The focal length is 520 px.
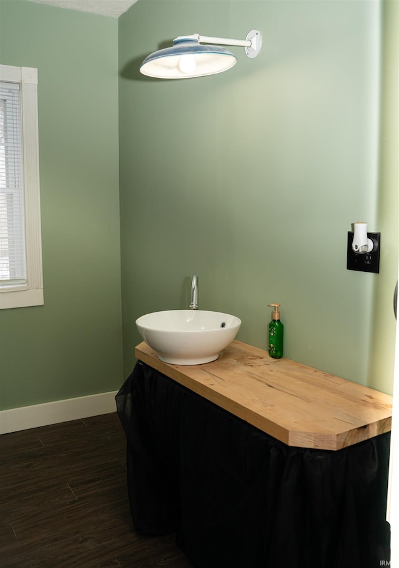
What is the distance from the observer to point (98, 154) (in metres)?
3.41

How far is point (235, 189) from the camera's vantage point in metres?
2.37

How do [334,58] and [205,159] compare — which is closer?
[334,58]

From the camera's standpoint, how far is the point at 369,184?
170cm

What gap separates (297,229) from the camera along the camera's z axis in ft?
6.66

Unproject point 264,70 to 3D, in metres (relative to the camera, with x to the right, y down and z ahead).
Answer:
(0.27, -0.87, 2.13)

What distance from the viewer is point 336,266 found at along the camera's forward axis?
6.08 feet

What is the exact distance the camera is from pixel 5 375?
3240 millimetres

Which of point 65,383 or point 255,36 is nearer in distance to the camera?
point 255,36

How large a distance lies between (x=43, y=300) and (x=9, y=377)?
20.4 inches

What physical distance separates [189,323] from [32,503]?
1148mm

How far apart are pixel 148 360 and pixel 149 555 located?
787mm

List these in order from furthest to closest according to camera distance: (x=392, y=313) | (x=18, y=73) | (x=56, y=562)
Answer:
1. (x=18, y=73)
2. (x=56, y=562)
3. (x=392, y=313)

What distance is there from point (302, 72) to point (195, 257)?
3.58ft

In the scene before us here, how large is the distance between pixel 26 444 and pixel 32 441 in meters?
0.04

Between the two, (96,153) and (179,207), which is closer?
(179,207)

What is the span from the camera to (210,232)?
2.58m

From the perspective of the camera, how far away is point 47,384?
3381 millimetres

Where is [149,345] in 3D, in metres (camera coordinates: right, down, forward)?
(-0.19, 0.23, 2.00)

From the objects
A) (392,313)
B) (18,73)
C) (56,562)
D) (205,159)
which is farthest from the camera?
(18,73)

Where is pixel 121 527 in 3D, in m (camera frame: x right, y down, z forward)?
(-0.34, 1.07, 2.29)

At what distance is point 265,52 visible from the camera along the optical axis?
6.93ft

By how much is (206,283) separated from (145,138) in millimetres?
1059
